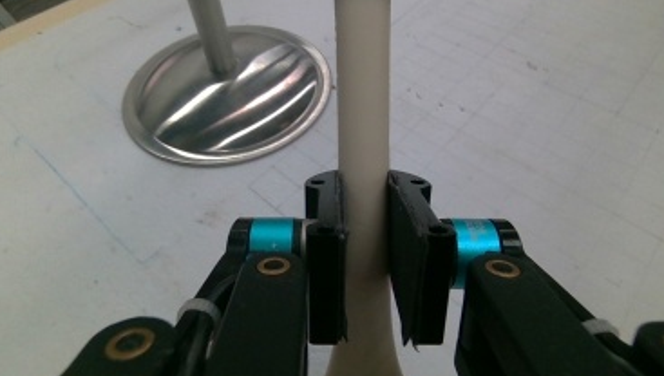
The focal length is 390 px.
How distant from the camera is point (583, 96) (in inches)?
10.55

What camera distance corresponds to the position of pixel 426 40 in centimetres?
31.0

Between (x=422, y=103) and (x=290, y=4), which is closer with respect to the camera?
(x=422, y=103)

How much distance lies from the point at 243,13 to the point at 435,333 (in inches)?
13.10

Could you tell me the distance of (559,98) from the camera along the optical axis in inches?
10.54

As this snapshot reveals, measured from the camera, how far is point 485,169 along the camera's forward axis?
235 millimetres

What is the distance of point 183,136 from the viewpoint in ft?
0.821

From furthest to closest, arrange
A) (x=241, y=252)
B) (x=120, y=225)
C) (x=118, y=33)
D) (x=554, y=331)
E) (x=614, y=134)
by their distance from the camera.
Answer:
(x=118, y=33)
(x=614, y=134)
(x=120, y=225)
(x=241, y=252)
(x=554, y=331)

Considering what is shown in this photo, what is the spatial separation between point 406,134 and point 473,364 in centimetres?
19.5

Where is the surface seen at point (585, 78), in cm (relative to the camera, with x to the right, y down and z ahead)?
(17.9, -7.8, 27.8)

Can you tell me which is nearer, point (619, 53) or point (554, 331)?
point (554, 331)

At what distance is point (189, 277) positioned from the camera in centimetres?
20.0

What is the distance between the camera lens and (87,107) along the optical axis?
276 millimetres

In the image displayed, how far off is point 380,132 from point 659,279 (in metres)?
0.190

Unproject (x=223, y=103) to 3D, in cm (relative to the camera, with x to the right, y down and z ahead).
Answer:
(-7.3, -5.7, 26.4)

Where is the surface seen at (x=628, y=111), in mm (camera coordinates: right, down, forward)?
(196, -51, 260)

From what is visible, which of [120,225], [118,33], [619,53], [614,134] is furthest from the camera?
[118,33]

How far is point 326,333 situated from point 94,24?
0.373m

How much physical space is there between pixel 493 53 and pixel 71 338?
322 mm

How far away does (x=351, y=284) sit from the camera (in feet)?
0.312

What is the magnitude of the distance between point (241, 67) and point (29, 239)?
17.0 centimetres

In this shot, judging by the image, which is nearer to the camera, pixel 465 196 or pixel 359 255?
pixel 359 255

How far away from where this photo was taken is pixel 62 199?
23.0 centimetres
